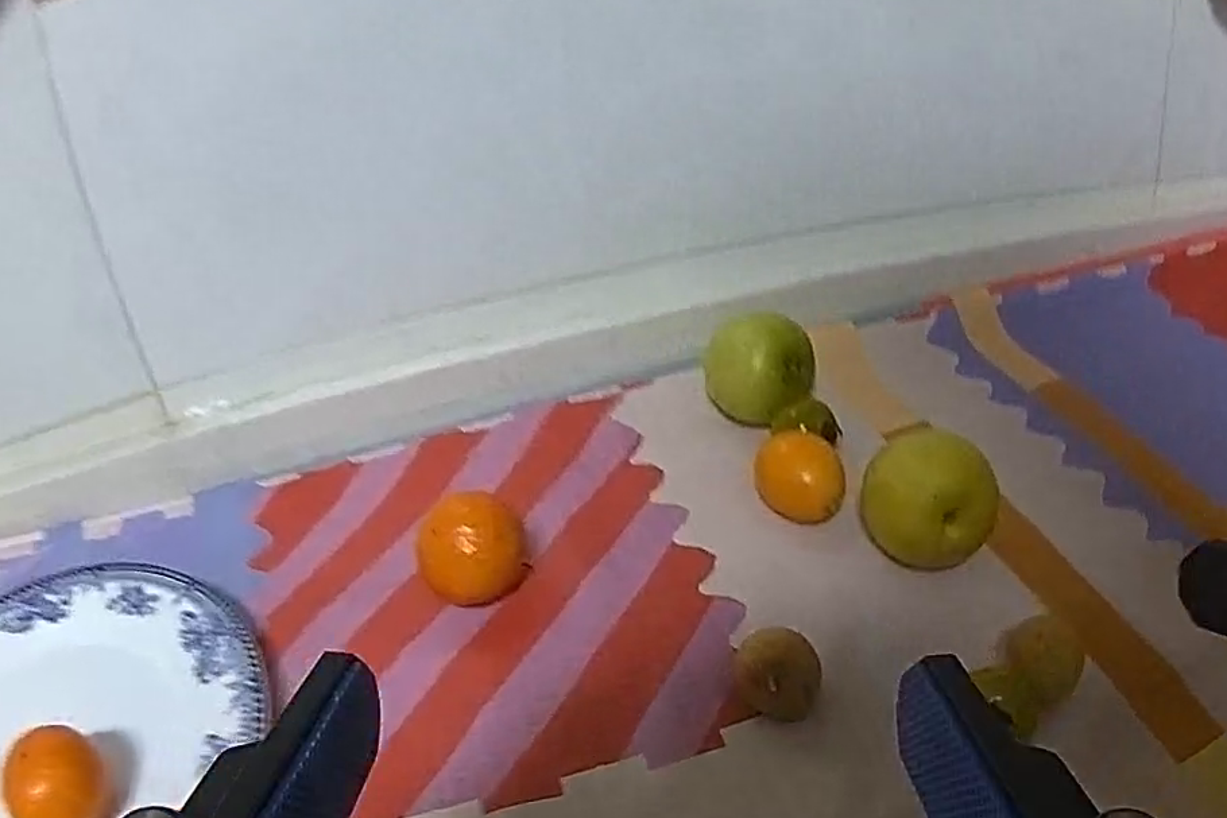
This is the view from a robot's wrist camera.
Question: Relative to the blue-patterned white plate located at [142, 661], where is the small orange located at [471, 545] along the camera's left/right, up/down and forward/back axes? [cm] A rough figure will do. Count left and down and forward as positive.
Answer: -14, -5, +1

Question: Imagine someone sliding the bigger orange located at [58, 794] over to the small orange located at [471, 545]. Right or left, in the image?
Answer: right

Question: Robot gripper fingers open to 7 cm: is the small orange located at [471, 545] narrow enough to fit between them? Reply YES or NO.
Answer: YES

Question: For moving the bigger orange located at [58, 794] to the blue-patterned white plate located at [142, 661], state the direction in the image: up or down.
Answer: up

